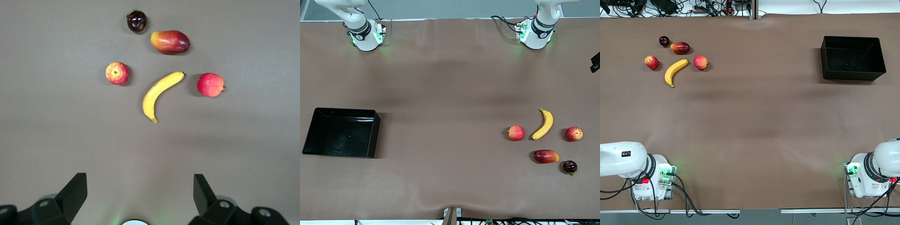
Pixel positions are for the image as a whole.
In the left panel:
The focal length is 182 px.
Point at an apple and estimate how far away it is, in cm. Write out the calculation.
Pixel: (117, 73)
Endpoints: (105, 73), (129, 73)
Span in pixels = 129 - 105 = 24 px
True span ≈ 7.2 cm
Distance = focal length · true span / span in pixels = 182 · 7.2 / 24 = 54.6 cm
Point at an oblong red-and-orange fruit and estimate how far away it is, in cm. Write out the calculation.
Pixel: (170, 41)
Endpoints: (151, 42), (190, 42)
Span in pixels = 190 - 151 = 39 px
True span ≈ 11.8 cm
Distance = focal length · true span / span in pixels = 182 · 11.8 / 39 = 55.1 cm
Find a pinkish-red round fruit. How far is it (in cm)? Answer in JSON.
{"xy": [210, 84], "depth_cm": 54.0}
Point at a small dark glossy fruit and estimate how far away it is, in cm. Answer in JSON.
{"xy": [137, 21], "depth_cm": 54.0}
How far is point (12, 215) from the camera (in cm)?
9.5
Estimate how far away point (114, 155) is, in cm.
67.1
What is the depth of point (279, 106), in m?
0.610
